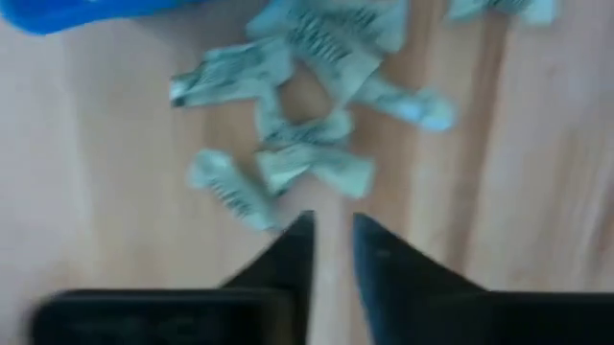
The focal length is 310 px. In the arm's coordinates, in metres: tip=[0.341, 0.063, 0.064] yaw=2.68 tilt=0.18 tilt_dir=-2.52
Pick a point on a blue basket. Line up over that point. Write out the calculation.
Blue basket: at (43, 17)
Going straight down, the gripper lands at: (317, 187)
Offset right in the picture: about -0.089 m
Offset up in the picture: about 0.069 m
Picture right, in the arm's axes = (cos(yaw), sin(yaw)) = (cos(2.68), sin(2.68)) = (-0.895, 0.445)
Picture up, in the arm's axes = (-sin(yaw), cos(yaw)) = (-0.445, -0.895)
Move = offset right * picture right + offset up * picture up = -0.089 * (-0.895, 0.445) + 0.069 * (-0.445, -0.895) = (0.049, -0.101) m
New position = tip + move = (0.341, 0.063) + (0.049, -0.101) = (0.390, -0.038) m
Length of the move = sqrt(0.049^2 + (-0.101)^2) = 0.112 m
Lined up before the move (within 0.02 m)? 0.112 >= 0.02, so no
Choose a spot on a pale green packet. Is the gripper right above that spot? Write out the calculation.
Pale green packet: at (214, 173)
Going straight down, the gripper lands at: (317, 187)
Offset right in the picture: about -0.054 m
Offset up in the picture: about 0.010 m
Picture right, in the arm's axes = (cos(yaw), sin(yaw)) = (cos(2.68), sin(2.68)) = (-0.895, 0.445)
Picture up, in the arm's axes = (-sin(yaw), cos(yaw)) = (-0.445, -0.895)
Move = offset right * picture right + offset up * picture up = -0.054 * (-0.895, 0.445) + 0.010 * (-0.445, -0.895) = (0.044, -0.033) m
New position = tip + move = (0.341, 0.063) + (0.044, -0.033) = (0.385, 0.030) m
Length of the move = sqrt(0.044^2 + (-0.033)^2) = 0.055 m
Lined up (within 0.02 m)? 0.055 >= 0.02, so no
